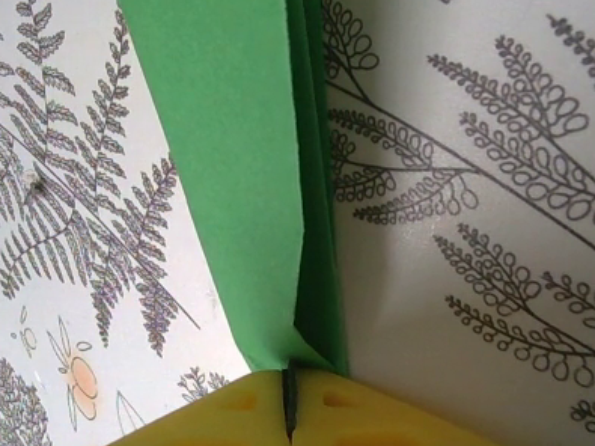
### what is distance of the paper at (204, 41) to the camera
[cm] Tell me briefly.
Close to 8.4 cm.

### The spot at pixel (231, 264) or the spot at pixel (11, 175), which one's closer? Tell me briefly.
The spot at pixel (231, 264), it seems.

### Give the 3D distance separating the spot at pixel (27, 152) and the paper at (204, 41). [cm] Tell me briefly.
Approximately 6.8 cm.

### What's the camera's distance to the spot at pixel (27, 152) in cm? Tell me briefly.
13.1 cm, roughly.

